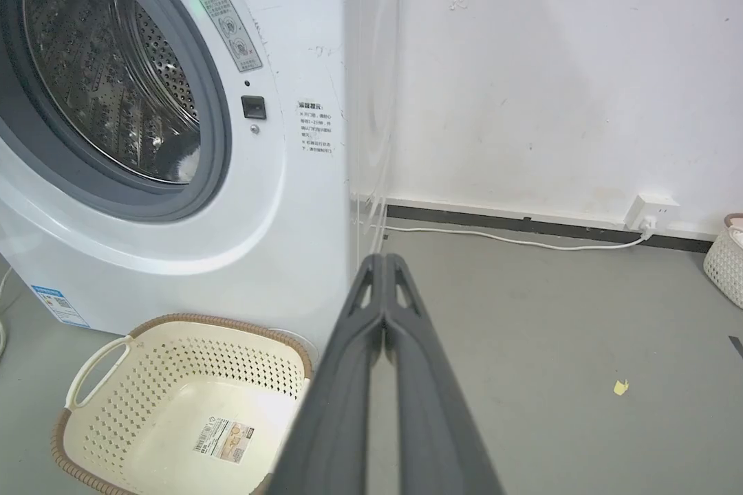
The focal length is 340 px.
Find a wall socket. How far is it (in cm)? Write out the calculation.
Pixel: (653, 205)
Endpoints: (629, 210), (676, 218)
Size in the image = √((676 - 629)² + (218 - 210)²) = 48 px
True size ≈ 11.7 cm
Distance from the camera = focal length · true size / size in the image = 340 · 11.7 / 48 = 82.9 cm
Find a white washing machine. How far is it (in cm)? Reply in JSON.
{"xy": [167, 126], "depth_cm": 58.2}
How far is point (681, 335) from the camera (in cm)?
71.3
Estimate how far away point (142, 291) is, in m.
0.531
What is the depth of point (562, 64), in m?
0.705
